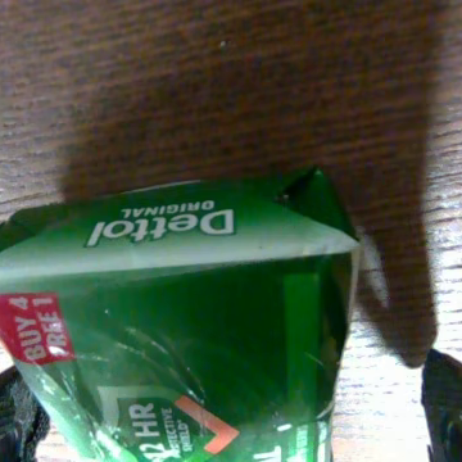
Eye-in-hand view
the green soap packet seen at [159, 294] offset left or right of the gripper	0.7cm left
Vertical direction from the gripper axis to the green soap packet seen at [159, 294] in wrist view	up
